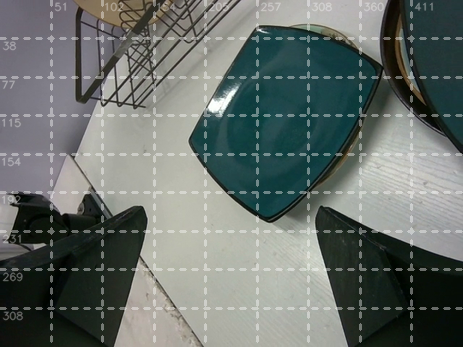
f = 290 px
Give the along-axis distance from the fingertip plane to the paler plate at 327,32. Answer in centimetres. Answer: 20.7
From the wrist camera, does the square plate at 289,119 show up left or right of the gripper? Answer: right
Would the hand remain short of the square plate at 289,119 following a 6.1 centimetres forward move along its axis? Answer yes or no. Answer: yes
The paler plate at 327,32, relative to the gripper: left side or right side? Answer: right
